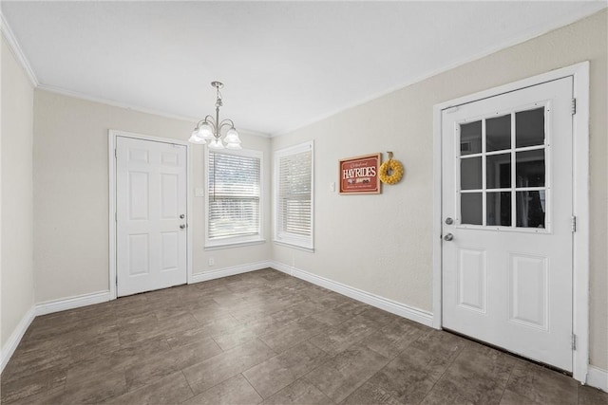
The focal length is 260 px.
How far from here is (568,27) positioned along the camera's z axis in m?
1.81

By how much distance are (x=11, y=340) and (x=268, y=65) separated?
10.4 feet

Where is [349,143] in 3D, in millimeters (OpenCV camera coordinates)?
(585, -764, 3340)

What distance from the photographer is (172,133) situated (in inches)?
145

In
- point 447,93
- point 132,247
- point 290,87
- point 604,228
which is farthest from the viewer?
point 132,247

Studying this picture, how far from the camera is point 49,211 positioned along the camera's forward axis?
112 inches

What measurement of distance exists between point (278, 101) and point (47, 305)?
11.4ft

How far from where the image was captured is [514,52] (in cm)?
203

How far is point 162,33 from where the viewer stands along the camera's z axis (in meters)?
1.94

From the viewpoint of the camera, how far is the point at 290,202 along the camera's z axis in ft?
14.6

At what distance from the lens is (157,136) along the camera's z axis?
11.6 ft

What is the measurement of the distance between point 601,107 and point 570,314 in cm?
142

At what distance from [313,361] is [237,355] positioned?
62cm

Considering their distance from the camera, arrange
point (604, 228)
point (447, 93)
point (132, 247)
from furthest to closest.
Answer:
point (132, 247), point (447, 93), point (604, 228)

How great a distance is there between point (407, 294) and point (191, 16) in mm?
3068

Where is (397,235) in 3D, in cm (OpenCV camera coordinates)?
(102, 36, 280)

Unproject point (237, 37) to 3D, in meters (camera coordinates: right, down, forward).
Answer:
(-0.51, -1.28, 1.99)

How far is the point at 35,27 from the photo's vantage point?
6.16 ft

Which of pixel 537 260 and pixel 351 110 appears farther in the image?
pixel 351 110

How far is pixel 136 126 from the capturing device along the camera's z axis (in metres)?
3.39

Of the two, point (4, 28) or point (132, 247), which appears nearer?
point (4, 28)

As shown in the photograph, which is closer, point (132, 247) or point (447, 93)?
point (447, 93)

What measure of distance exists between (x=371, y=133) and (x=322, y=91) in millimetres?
753
